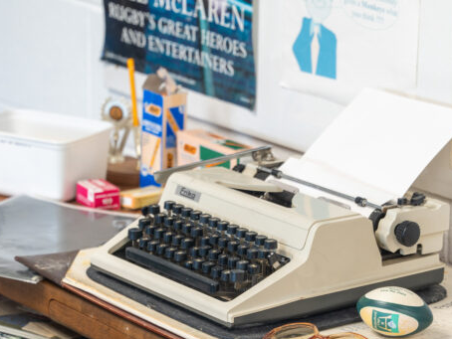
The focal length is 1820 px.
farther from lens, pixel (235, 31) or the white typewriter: pixel (235, 31)
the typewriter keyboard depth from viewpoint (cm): 209
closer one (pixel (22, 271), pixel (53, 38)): pixel (22, 271)
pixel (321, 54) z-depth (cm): 248
